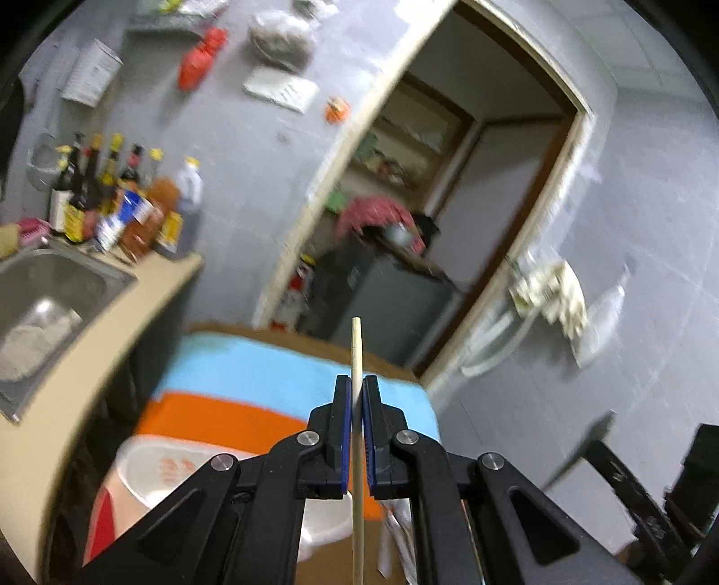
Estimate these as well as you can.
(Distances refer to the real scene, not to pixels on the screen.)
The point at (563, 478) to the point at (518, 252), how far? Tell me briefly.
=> Somewhere around 31.0 in.
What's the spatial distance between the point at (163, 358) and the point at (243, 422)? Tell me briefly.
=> approx 27.9 in
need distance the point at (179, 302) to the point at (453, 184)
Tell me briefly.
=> Just about 73.1 in.
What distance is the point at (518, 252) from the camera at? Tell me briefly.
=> Approximately 34.3 in.
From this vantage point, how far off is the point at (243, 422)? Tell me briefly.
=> Roughly 13.4 in.
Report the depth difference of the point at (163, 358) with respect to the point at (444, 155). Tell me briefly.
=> I'd say -38.0 in.
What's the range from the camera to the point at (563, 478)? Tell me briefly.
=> About 20.9 in from the camera.
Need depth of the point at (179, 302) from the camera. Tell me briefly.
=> Close to 28.7 in.
